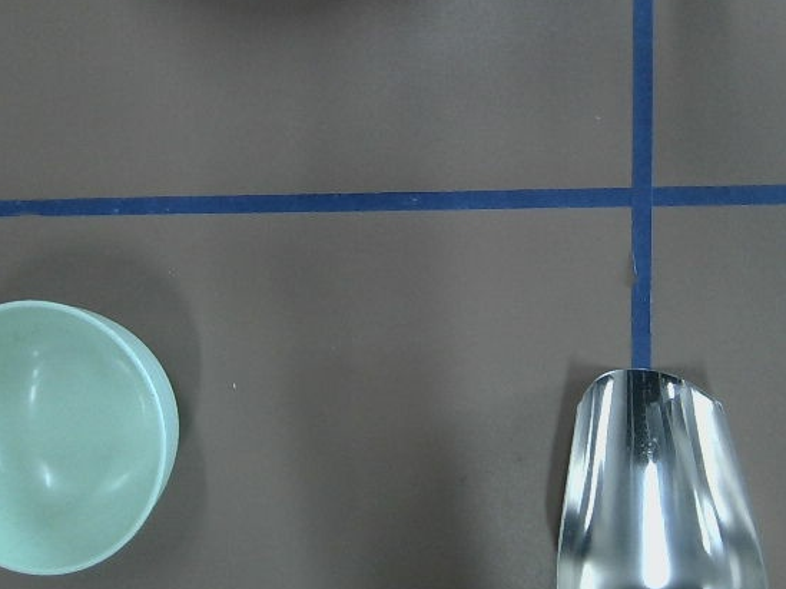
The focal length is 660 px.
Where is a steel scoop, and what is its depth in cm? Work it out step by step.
Pixel: (660, 509)
Opposite edges: (564, 495), (748, 495)
Size in pixels = 748 - 564 = 184 px
True size ≈ 9.0 cm
Depth = focal length * true size / size in pixels = 660 * 9.0 / 184 = 32.3 cm
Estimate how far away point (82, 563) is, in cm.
32.5
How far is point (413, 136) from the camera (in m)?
0.356
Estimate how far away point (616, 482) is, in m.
0.330
